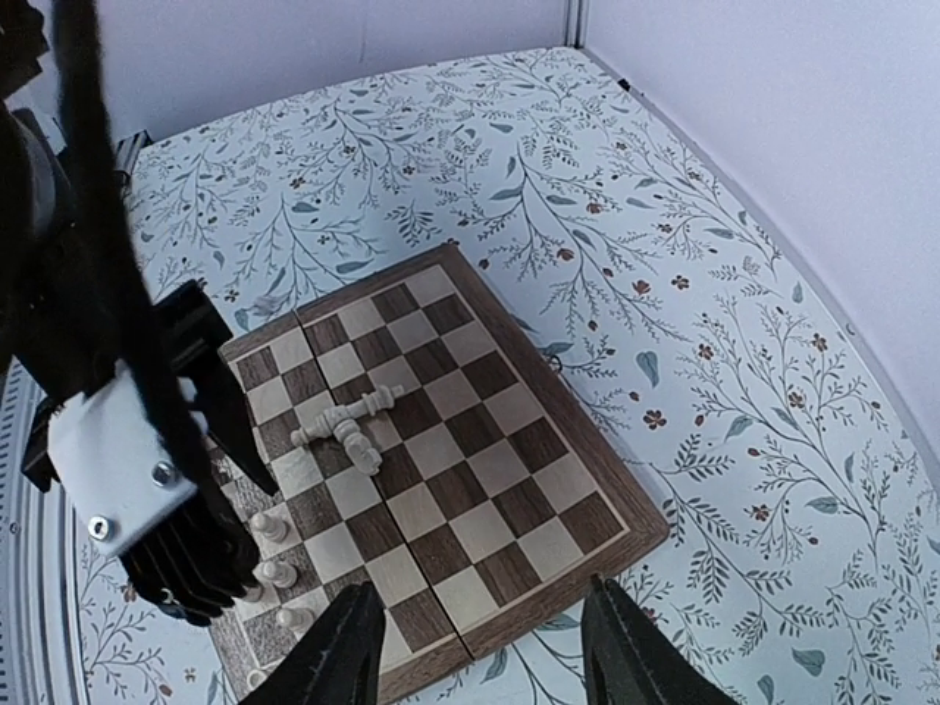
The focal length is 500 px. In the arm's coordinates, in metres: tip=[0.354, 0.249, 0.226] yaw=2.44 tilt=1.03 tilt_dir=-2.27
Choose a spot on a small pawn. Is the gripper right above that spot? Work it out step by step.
Small pawn: pixel (269, 528)
Where the gripper would land: (480, 630)
Offset right in the image ≈ -0.131 m
Offset up in the image ≈ 0.057 m
Image right, in the arm's axes = (cos(yaw), sin(yaw)) = (cos(2.44), sin(2.44)) = (-0.764, 0.645)
Image up, in the arm's axes = (-sin(yaw), cos(yaw)) = (-0.645, -0.764)
Move = offset right × image right + offset up × image up = -0.131 × (-0.764, 0.645) + 0.057 × (-0.645, -0.764) = (0.063, -0.128) m
New position = tip + move = (0.354, 0.249) + (0.063, -0.128) = (0.417, 0.121) m
Distance to move = √(0.063² + (-0.128)²) = 0.143 m
Lined up (within 0.02 m)? 0.143 ≥ 0.02, so no
